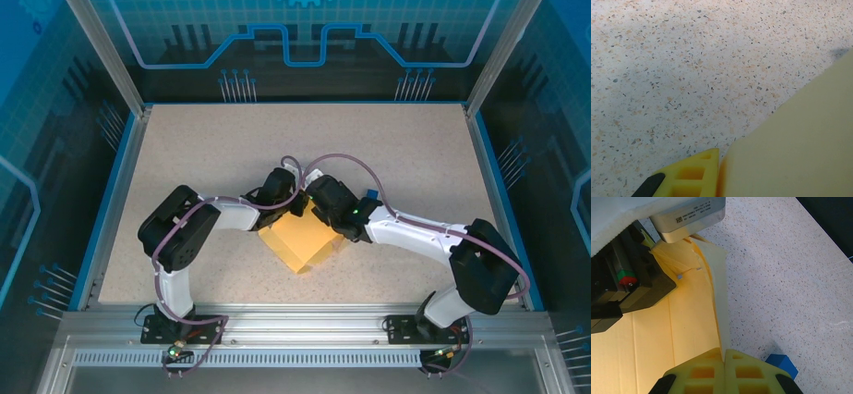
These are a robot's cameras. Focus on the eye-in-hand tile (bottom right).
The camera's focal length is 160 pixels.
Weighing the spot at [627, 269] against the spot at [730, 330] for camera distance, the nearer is the spot at [627, 269].
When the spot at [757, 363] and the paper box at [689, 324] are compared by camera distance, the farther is the paper box at [689, 324].
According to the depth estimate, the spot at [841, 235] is 43.7 cm from the camera.
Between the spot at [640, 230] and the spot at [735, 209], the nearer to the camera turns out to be the spot at [640, 230].
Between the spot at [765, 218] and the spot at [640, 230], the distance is 28.0 cm.
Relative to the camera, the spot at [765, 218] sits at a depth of 32.9 cm.
